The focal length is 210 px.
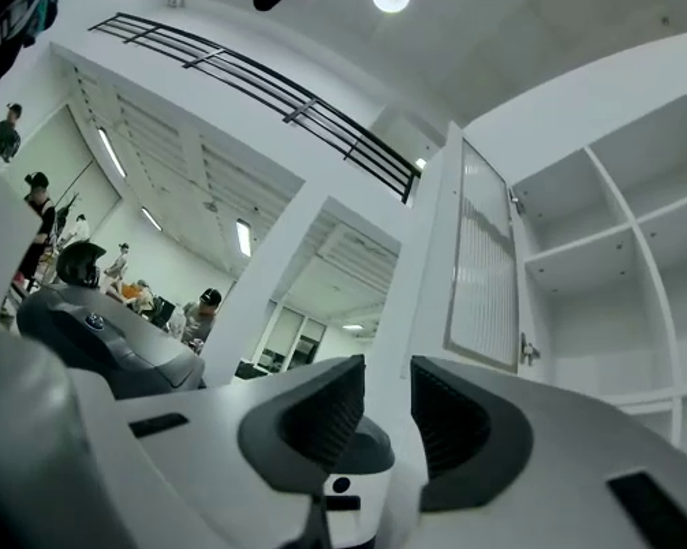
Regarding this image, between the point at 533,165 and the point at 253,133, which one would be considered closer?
the point at 533,165

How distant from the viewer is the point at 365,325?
18.923ft

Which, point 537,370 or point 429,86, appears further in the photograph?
point 429,86

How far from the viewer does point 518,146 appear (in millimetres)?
846

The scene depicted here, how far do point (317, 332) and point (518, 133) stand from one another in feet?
22.621

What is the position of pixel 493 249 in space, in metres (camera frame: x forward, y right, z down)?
(0.344, 0.300, -0.048)

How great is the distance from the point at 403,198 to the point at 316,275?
7.397 feet

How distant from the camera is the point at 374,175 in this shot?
225.4 cm

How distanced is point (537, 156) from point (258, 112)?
218.3 centimetres

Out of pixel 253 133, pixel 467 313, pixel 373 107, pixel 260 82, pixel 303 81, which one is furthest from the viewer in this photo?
pixel 373 107

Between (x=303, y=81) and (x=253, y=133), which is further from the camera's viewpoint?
(x=303, y=81)

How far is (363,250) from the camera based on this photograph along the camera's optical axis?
2.635 m

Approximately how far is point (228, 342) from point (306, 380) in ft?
4.209

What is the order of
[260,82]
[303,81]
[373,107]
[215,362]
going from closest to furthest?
[215,362] → [260,82] → [303,81] → [373,107]

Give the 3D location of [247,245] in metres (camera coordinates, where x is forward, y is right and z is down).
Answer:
(3.126, -1.485, -0.435)

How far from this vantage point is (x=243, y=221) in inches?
101.94

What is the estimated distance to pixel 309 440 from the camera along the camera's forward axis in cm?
7.2

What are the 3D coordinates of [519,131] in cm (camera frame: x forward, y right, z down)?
(87.2, 113.3, -95.7)

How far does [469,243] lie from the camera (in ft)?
1.020

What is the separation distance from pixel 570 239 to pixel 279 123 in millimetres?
2199

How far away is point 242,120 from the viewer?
58.57 inches

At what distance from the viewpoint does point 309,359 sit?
6.499 metres

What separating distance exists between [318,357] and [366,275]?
13.531 ft
